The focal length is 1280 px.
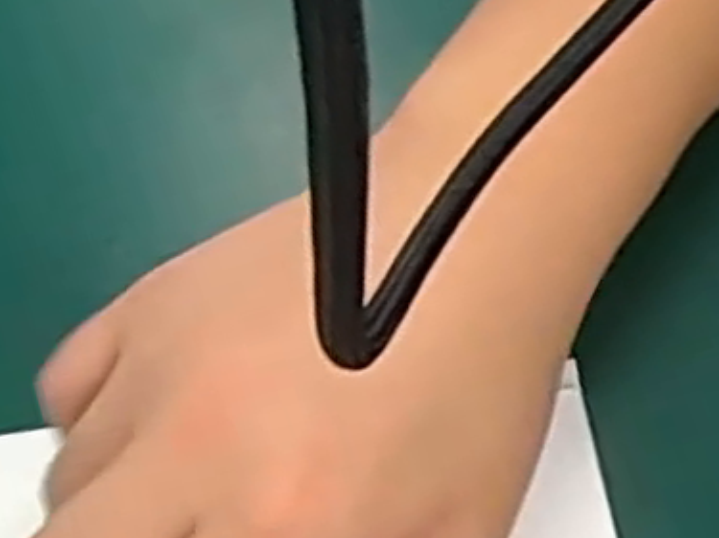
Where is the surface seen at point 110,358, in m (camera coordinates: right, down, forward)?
(-0.059, 0.021, 0.297)

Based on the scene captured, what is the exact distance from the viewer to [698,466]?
382 millimetres

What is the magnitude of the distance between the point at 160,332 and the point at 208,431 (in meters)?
0.03

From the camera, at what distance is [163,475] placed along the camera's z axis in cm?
26.3

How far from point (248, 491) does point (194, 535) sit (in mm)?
14

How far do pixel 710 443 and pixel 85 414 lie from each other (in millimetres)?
184

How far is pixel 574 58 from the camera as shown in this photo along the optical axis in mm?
208

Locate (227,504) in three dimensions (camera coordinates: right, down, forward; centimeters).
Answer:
(-2.7, 4.7, 25.7)

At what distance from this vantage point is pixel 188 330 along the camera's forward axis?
0.916 ft

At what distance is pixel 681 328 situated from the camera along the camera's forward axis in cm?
38.6

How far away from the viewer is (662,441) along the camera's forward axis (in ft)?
1.26

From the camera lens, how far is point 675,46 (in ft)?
1.15

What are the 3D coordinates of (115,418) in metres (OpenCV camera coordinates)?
(-0.055, 0.034, 0.286)

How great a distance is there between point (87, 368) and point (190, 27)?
166 millimetres

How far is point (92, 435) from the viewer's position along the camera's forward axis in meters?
0.29

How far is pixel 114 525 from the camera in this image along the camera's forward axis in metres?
0.26
